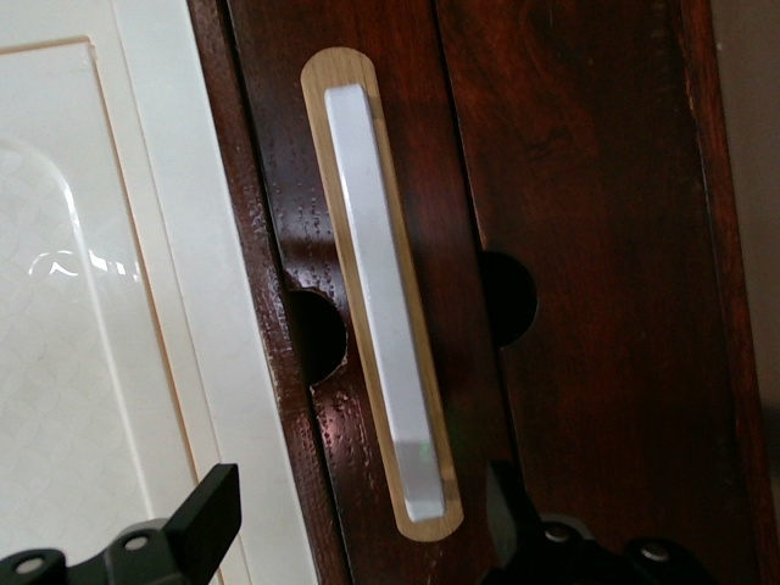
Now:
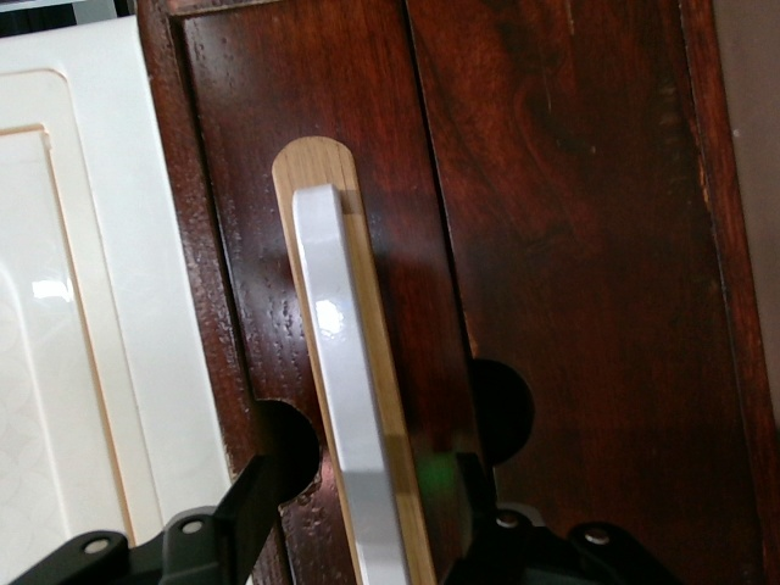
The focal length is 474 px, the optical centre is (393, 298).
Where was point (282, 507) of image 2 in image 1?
[313, 386]
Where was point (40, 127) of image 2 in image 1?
[86, 39]
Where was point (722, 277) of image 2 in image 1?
[704, 177]
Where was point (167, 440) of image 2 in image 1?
[207, 329]
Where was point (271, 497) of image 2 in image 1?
on the gripper
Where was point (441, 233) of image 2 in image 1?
[454, 137]
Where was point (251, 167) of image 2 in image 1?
[282, 77]
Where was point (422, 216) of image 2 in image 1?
[436, 122]
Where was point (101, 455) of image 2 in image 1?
[148, 343]
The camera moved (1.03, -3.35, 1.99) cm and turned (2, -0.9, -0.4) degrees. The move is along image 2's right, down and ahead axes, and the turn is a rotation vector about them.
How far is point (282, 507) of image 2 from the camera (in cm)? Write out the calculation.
In image 1: (313, 386)
Lens distortion: small
With the camera's turn undone = (313, 386) rotated by (-2, 0.9, 0.4) degrees = (319, 402)
Parallax in y = 402 - 507 = -105 px
Pixels from centre = 402 - 298 = 104 px
Depth = (focal length * move down - pixels from centre * move ahead) / parallax = (474 * (-3.35) - 104 * 1.99) / (-105) = (-1587.9 - 206.96) / (-105) = -1794.86 / (-105) = 17.1 cm
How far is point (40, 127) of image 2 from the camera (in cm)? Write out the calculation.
In image 1: (86, 39)
Lens distortion: small
With the camera's turn undone = (86, 39) rotated by (-2, 0.9, 0.4) degrees = (104, 60)
Parallax in y = 60 - 127 = -67 px
Pixels from centre = 60 - 298 = -238 px
Depth = (focal length * move down - pixels from centre * move ahead) / parallax = (474 * (-3.35) - (-238) * 1.99) / (-67) = (-1587.9 - (-473.62)) / (-67) = -1114.28 / (-67) = 16.6 cm
